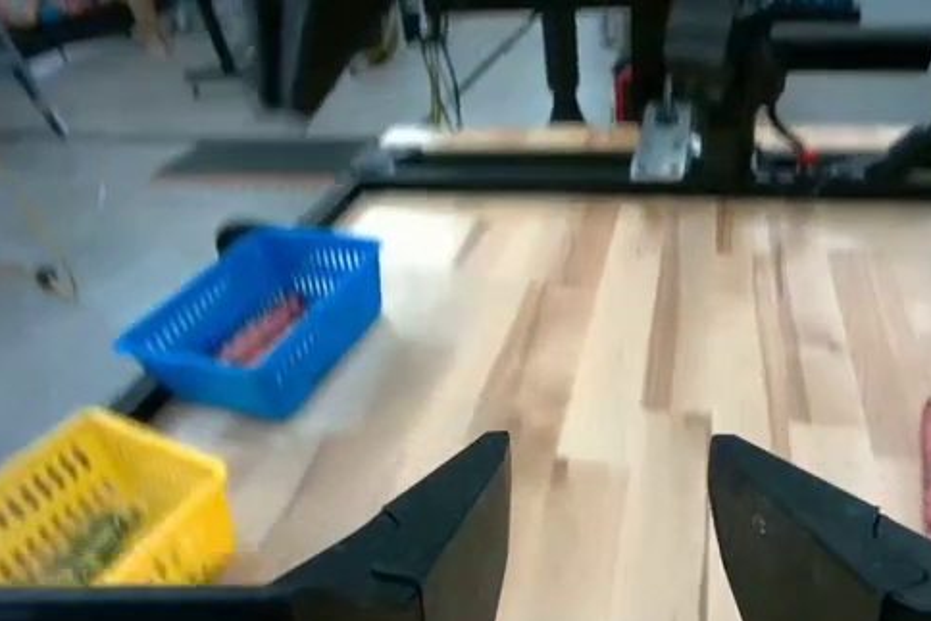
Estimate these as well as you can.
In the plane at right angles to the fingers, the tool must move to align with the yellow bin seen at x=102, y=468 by 0.26 m to the left and 0.12 m down.
